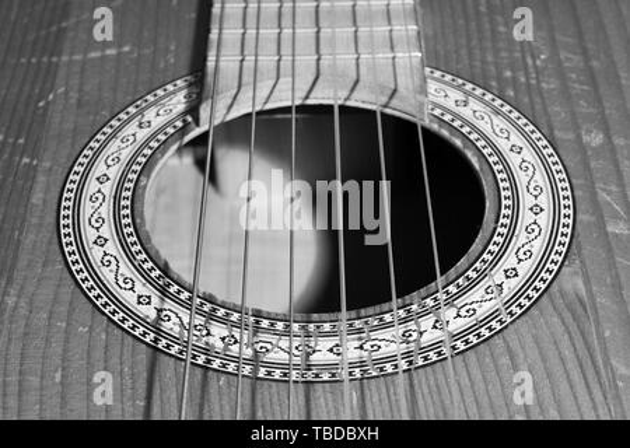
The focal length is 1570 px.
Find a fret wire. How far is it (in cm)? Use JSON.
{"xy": [311, 58], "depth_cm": 40.4}
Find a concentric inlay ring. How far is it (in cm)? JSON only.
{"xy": [319, 342], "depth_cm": 35.3}
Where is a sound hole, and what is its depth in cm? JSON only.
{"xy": [312, 210], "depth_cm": 44.1}
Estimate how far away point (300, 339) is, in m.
0.354
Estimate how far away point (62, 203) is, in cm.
37.9
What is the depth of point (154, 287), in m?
0.361
